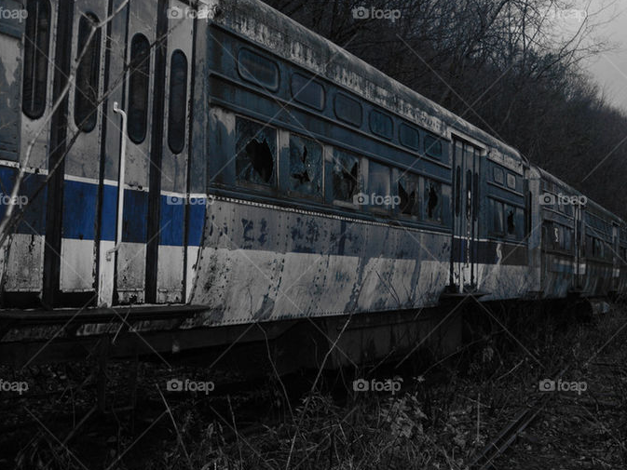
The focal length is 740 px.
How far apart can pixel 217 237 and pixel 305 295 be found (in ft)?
4.34

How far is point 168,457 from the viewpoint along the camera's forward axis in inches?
172

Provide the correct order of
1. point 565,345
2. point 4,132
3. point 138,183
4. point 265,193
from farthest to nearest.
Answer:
point 565,345
point 265,193
point 138,183
point 4,132

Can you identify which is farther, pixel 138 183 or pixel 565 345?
pixel 565 345

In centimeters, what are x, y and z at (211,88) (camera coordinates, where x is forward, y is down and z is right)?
(484, -96, -66)

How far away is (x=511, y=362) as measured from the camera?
30.1 feet

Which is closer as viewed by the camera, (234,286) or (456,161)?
(234,286)

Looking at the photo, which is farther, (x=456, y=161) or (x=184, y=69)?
(x=456, y=161)

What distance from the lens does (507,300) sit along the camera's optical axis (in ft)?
35.7

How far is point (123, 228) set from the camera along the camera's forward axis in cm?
426

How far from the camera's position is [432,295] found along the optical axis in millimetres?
8386

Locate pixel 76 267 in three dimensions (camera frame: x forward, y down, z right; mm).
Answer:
(4005, 172, -1253)

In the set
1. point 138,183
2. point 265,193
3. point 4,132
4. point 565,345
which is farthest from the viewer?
point 565,345

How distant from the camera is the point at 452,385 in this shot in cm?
799

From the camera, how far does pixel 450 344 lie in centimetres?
940

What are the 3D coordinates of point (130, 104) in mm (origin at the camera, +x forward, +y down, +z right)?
(4419, -772, -1077)

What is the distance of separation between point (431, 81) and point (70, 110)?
49.9 ft

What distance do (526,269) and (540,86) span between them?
15.0 meters

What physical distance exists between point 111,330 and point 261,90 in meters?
2.09

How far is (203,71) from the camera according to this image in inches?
188

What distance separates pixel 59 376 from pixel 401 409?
4416 mm

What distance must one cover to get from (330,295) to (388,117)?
2.01m

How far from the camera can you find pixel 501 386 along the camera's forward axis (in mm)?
7879
